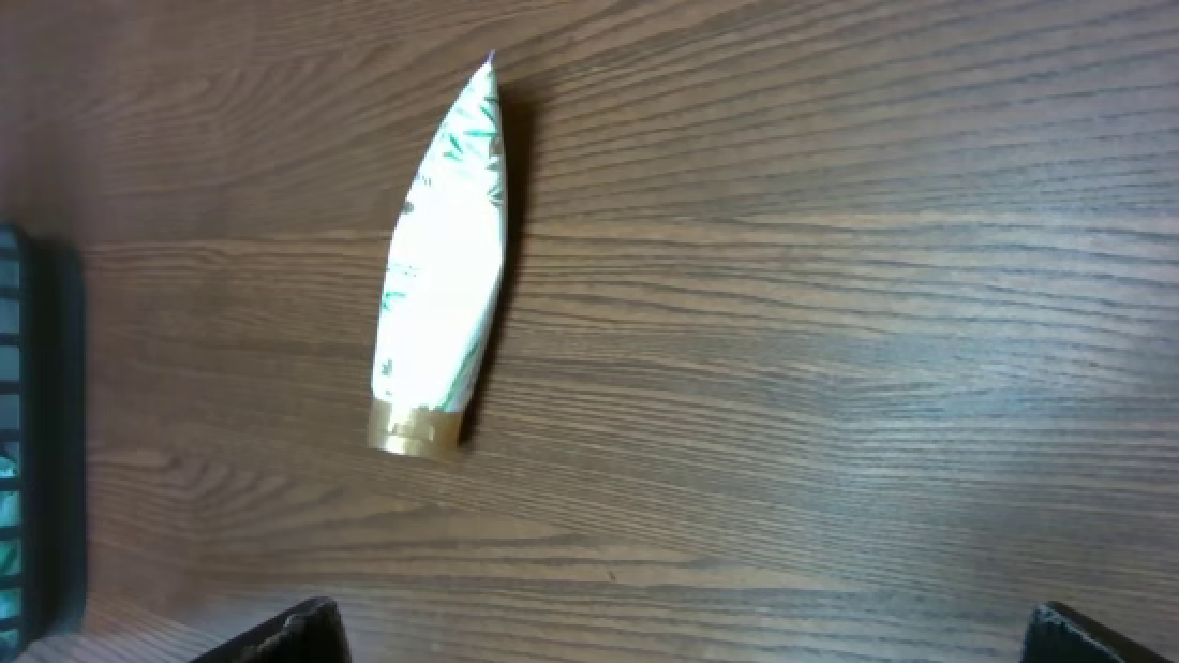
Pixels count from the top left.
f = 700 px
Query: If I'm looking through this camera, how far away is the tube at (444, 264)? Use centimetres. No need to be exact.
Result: 36cm.
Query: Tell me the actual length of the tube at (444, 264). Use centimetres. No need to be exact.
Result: 20cm.
